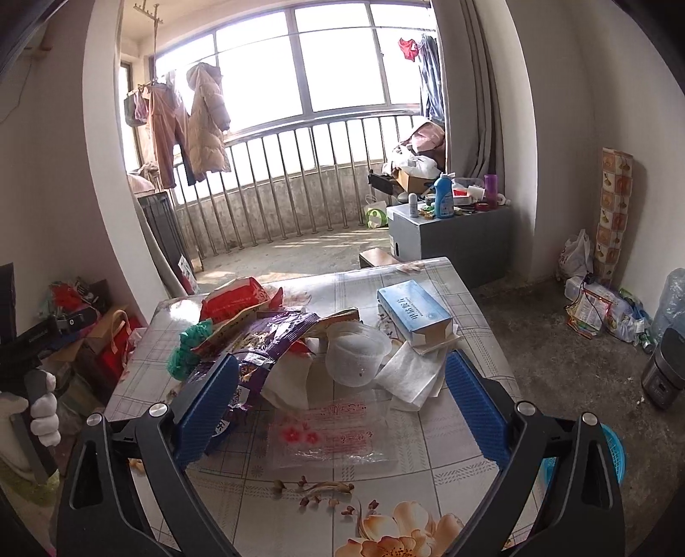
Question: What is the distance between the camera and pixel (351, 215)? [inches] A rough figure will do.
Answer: 96 in

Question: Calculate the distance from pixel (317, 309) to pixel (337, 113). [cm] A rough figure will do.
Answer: 223 cm

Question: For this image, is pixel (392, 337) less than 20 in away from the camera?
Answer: yep

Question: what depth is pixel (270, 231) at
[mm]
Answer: 2451 mm

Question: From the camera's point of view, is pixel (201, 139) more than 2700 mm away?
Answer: nope

